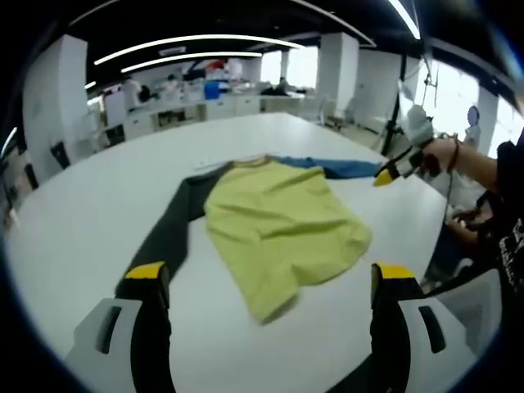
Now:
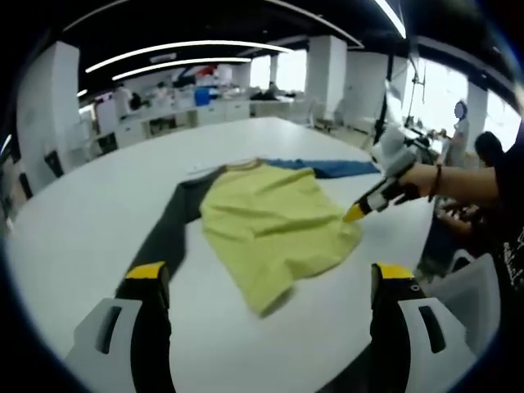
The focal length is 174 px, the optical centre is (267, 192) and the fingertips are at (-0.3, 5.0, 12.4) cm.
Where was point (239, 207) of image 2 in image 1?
[245, 207]
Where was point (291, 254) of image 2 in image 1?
[297, 259]
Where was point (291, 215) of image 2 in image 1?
[299, 217]
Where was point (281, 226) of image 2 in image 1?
[288, 228]
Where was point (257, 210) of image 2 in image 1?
[264, 210]
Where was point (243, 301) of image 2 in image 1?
[246, 307]
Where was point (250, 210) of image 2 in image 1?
[257, 210]
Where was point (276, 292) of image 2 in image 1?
[280, 299]
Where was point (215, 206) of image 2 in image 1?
[221, 205]
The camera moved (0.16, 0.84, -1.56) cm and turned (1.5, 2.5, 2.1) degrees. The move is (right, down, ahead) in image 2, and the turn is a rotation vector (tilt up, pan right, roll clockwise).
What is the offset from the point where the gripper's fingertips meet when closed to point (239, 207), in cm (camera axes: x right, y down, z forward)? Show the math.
Match in image 1: (245, 207)
Lens distortion: small
Without the rotation = (245, 207) rotated by (-1.5, -2.5, -2.1) degrees = (238, 213)
Disparity in y = 213 - 207 = 6 px, too small to triangulate
Estimated depth: about 35.3 cm
Right of the camera: about -5.8 cm
Down from the camera: about 3.2 cm
Offset = (right, down, depth) - fingertips = (-5.8, 3.2, 35.3) - (-0.3, 5.0, 12.4) = (-5.5, -1.8, 22.9) cm
Would the fingertips close on that exact spot? no
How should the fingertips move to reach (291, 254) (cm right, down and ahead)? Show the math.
Match in image 1: (297, 259)
Lens distortion: small
Without the rotation = (297, 259) rotated by (-1.5, -2.5, -2.1) degrees = (292, 263)
Disparity in y = 263 - 254 = 9 px, too small to triangulate
Estimated depth: about 27.2 cm
Right of the camera: about 3.8 cm
Down from the camera: about 10.2 cm
Offset = (right, down, depth) - fingertips = (3.8, 10.2, 27.2) - (-0.3, 5.0, 12.4) = (4.1, 5.2, 14.8) cm
Would the fingertips close on that exact spot? no
